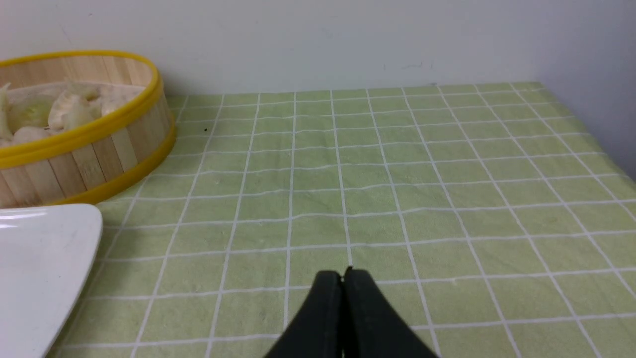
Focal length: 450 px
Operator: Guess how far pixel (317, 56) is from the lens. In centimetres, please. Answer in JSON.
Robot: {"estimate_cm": 58.3}
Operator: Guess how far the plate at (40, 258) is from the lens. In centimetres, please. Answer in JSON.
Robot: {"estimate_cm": 35.6}
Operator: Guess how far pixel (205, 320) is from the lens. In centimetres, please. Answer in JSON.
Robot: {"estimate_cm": 30.6}
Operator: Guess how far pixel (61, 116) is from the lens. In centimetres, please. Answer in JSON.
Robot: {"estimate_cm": 48.1}
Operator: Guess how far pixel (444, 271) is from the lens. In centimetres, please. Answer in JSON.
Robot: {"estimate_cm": 33.0}
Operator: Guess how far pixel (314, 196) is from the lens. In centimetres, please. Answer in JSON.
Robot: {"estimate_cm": 41.4}
